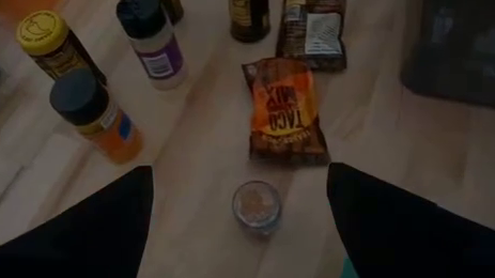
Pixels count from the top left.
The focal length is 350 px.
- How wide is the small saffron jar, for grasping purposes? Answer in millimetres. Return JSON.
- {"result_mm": 39}
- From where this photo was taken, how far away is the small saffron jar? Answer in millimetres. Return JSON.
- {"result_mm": 274}
